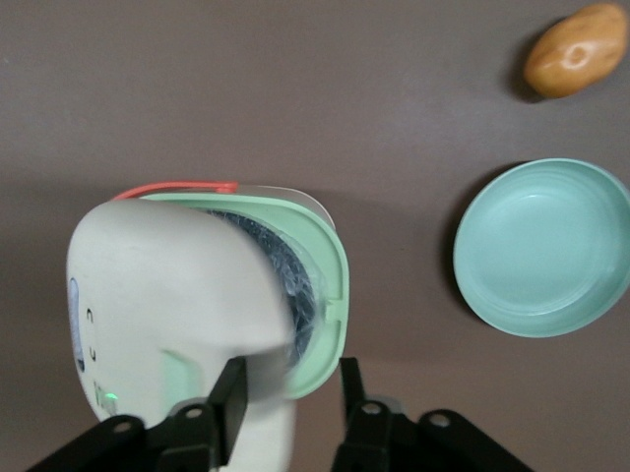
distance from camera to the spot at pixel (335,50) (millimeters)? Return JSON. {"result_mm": 386}
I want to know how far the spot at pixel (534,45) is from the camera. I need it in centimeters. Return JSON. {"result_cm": 38.4}
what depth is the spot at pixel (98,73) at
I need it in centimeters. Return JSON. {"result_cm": 39.1}
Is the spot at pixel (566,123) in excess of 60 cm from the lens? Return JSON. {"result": false}
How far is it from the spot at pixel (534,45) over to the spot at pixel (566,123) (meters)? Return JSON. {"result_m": 0.088}
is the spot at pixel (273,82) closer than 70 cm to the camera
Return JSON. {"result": true}
